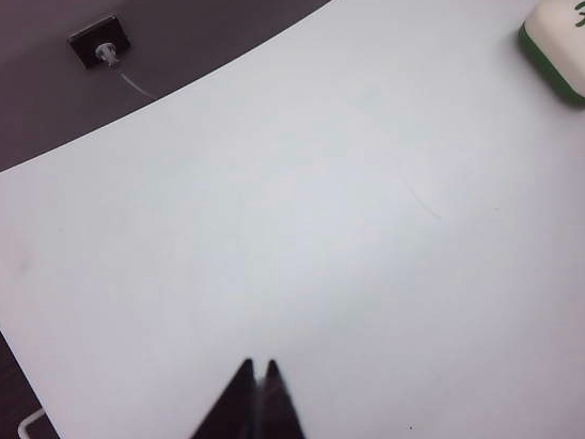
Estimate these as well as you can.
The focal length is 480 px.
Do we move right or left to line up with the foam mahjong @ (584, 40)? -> I'm going with right.
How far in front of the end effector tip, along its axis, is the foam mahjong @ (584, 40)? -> 14.6 inches forward.
